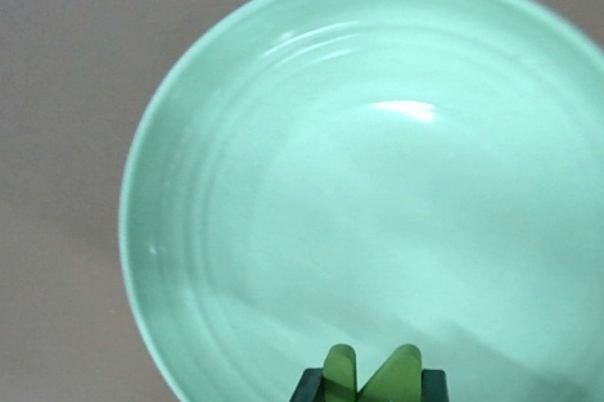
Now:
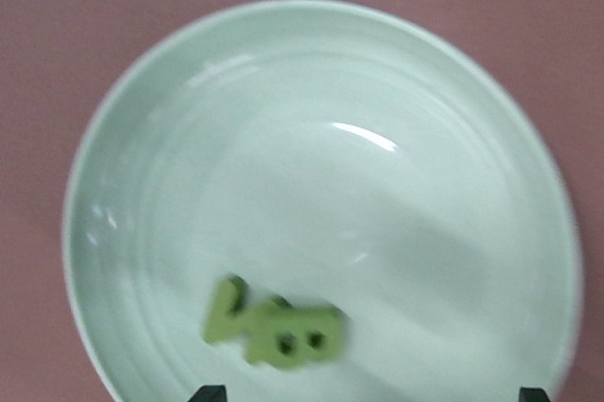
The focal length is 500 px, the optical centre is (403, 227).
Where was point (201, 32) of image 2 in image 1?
[259, 12]
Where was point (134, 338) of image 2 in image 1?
[200, 345]
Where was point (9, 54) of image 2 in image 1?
[38, 49]
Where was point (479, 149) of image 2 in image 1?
[570, 124]
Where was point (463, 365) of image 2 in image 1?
[553, 354]
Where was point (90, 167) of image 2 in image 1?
[143, 169]
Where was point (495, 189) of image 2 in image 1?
[588, 167]
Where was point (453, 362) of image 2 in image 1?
[542, 352]
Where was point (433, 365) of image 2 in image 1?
[521, 355]
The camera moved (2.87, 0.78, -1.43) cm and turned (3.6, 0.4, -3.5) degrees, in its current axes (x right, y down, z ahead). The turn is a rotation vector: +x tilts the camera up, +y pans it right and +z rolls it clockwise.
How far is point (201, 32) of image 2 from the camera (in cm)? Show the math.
Match in image 1: (259, 12)
Lens distortion: small
With the camera's turn undone = (259, 12) rotated by (-3.6, -0.4, 3.5) degrees = (271, 40)
Shift in x = 271 − 201 = 70 px
Pixels from centre = 271 − 403 = -132 px
Depth = (focal length × move right − pixels from centre × move ahead) ÷ shift = (500 × 2.87 − (-132) × (-1.43)) ÷ 70 = (1435 − 188.76) ÷ 70 = 1246.24 ÷ 70 = 17.8 cm
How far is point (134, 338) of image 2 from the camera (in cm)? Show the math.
Match in image 1: (200, 345)
Lens distortion: small
With the camera's turn undone = (200, 345) rotated by (-3.6, -0.4, 3.5) degrees = (185, 366)
Shift in x = 185 − 134 = 51 px
Pixels from centre = 185 − 403 = -218 px
Depth = (focal length × move right − pixels from centre × move ahead) ÷ shift = (500 × 2.87 − (-218) × (-1.43)) ÷ 51 = (1435 − 311.74) ÷ 51 = 1123.26 ÷ 51 = 22.0 cm
